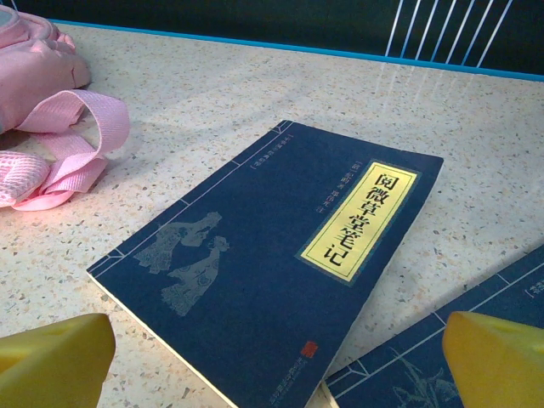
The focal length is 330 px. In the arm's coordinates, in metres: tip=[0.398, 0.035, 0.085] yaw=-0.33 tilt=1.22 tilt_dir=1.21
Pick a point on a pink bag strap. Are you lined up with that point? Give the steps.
Pink bag strap: at (76, 144)
Where the gripper would land if lowered vertically: (269, 391)
Offset right in the picture ≈ -0.146 m
Offset up in the picture ≈ 0.167 m
Picture right, in the arm's axes = (cos(yaw), sin(yaw)) = (cos(-0.33), sin(-0.33)) = (0.946, -0.324)
Picture up, in the arm's axes = (-sin(yaw), cos(yaw)) = (0.324, 0.946)
Move = offset right · picture right + offset up · picture up = -0.146 · (0.946, -0.324) + 0.167 · (0.324, 0.946) = (-0.084, 0.205) m
Target = tip + move = (0.398, 0.035) + (-0.084, 0.205) = (0.314, 0.240) m
Length of the move = √((-0.084)² + 0.205²) = 0.222 m
Lined up (within 0.02 m)? 0.222 ≥ 0.02, so no
